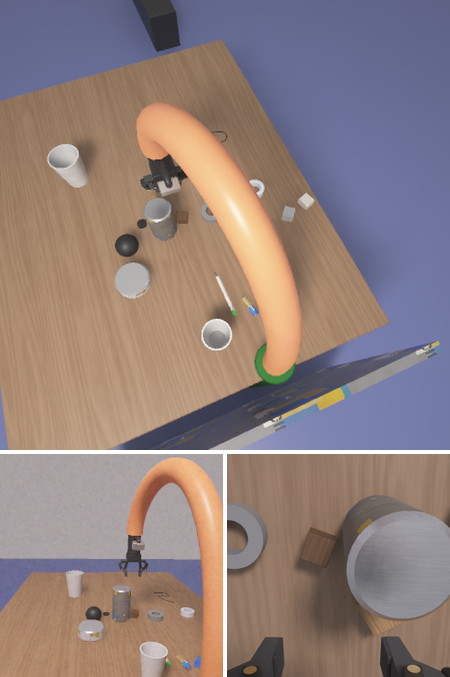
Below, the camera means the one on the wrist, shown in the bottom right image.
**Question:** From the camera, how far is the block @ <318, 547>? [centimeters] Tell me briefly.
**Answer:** Maybe 25.5 cm.

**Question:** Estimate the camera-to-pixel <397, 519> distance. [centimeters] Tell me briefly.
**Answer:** About 15.3 cm from the camera.

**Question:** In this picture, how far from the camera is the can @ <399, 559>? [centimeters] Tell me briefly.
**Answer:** That's 15.9 cm.

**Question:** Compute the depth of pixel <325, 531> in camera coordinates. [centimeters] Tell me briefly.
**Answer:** Somewhere near 27.7 cm.

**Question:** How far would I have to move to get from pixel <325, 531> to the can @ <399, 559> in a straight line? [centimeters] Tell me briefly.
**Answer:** About 13.0 cm apart.

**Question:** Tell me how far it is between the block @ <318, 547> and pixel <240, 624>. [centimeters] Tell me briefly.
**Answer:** Roughly 12.8 cm in a straight line.

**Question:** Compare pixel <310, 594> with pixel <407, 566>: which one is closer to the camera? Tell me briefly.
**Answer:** Closer: pixel <407, 566>

